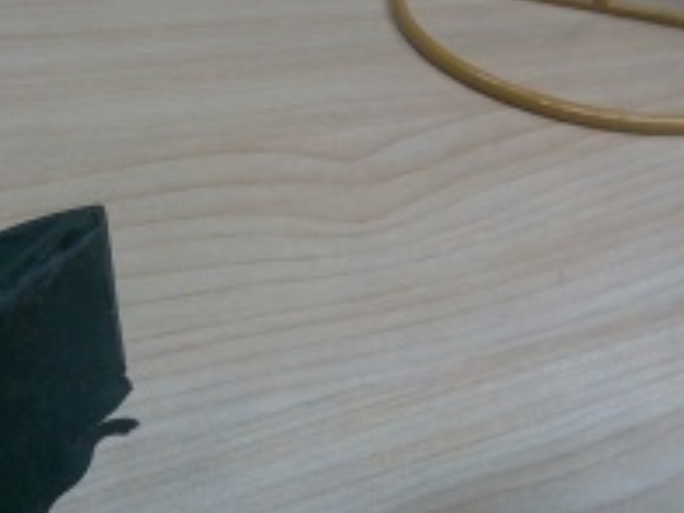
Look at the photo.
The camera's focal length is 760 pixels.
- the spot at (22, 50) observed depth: 0.249 m
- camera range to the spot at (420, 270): 0.180 m
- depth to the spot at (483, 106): 0.230 m
